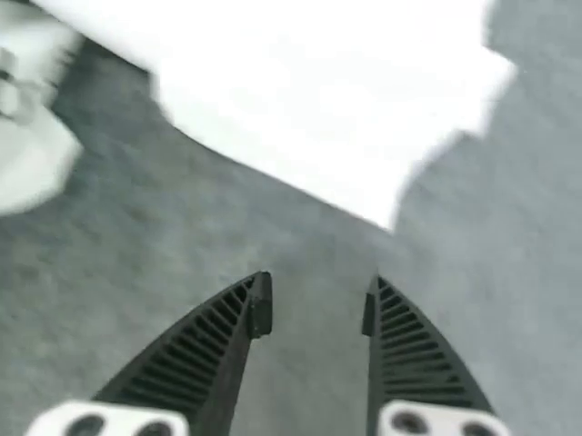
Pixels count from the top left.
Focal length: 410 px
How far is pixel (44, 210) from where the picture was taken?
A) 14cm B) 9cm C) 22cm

A

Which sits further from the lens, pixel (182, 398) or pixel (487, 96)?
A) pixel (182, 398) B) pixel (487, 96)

B

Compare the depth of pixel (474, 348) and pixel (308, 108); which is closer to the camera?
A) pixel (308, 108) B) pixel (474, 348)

A

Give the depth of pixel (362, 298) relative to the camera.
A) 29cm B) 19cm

B

